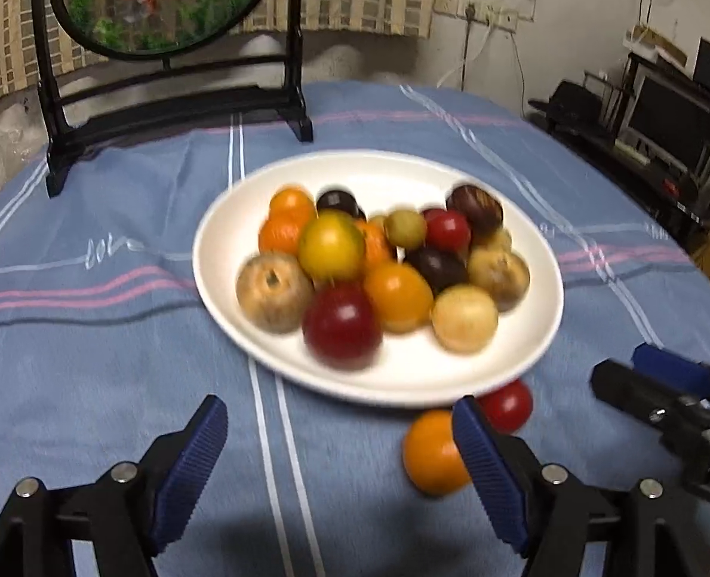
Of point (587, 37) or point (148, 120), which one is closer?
point (148, 120)

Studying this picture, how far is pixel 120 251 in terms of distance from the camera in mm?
238

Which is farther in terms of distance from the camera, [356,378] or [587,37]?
[587,37]

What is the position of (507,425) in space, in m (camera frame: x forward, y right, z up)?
(0.166, 0.078, -0.069)

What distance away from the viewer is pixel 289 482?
0.153 metres

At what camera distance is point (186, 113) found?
41.0cm

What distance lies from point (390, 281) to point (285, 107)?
0.373 meters

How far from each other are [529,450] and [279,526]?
0.116 m

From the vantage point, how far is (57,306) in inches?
8.10

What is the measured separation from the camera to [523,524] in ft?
0.201

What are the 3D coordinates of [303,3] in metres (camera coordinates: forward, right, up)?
(0.765, -0.127, 0.774)

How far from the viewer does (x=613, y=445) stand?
17.1cm

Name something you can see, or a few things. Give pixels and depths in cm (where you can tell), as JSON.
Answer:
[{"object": "white oval plate", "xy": [231, 306]}, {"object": "blue striped cloth", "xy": [69, 354], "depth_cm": 18.1}]

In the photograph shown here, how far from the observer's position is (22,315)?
0.192 m

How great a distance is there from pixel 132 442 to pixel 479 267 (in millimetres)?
229

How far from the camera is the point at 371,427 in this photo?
0.587 feet

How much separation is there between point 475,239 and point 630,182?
101.5 centimetres

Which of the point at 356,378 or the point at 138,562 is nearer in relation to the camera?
the point at 138,562
